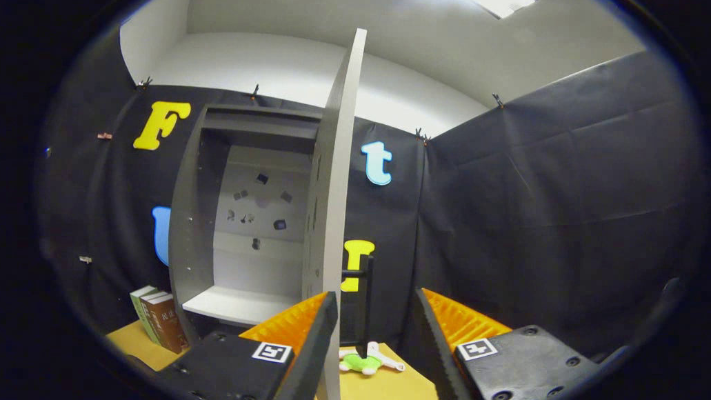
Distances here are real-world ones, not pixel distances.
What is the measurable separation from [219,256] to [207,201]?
23.6 cm

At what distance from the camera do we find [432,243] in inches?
43.82

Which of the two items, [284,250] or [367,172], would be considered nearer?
[284,250]

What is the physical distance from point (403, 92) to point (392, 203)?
932mm

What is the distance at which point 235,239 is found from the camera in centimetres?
72.0

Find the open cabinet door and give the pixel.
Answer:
(335, 213)

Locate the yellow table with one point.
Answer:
[383, 399]

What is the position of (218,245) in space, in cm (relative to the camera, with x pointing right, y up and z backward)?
(-49.4, -18.9, -69.4)

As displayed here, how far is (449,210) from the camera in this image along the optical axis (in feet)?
3.452

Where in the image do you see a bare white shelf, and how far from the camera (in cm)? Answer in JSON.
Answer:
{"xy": [239, 303], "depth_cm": 55.2}

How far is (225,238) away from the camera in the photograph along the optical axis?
708 mm

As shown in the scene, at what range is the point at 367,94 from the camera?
4.265ft

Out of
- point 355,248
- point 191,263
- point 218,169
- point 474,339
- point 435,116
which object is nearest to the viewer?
point 474,339

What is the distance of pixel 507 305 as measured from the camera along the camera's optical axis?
615 millimetres

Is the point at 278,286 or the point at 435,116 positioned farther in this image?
the point at 435,116

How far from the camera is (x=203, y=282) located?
56.5 centimetres

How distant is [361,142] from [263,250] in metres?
0.798

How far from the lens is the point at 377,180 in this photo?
1161 mm

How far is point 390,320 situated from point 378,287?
9.34 inches

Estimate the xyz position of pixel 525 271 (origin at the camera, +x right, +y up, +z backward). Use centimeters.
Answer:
(59.4, -30.0, -60.1)
